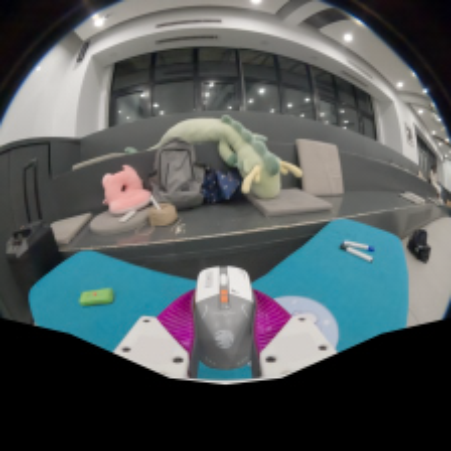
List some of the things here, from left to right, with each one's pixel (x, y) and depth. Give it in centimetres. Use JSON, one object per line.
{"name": "green eraser", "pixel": [95, 296], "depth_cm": 33.0}
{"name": "gray cushion", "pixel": [105, 224], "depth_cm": 78.7}
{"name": "pink plush toy", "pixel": [125, 192], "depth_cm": 99.3}
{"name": "brown tape roll", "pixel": [166, 214], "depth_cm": 82.4}
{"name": "gray backpack", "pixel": [176, 178], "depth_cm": 98.2}
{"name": "dark blue fabric bag", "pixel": [218, 186], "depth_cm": 105.8}
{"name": "green dragon plush toy", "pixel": [260, 170], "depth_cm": 91.8}
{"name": "gray cushion", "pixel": [286, 202], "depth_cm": 97.7}
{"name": "gray cushion", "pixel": [321, 166], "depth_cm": 122.7}

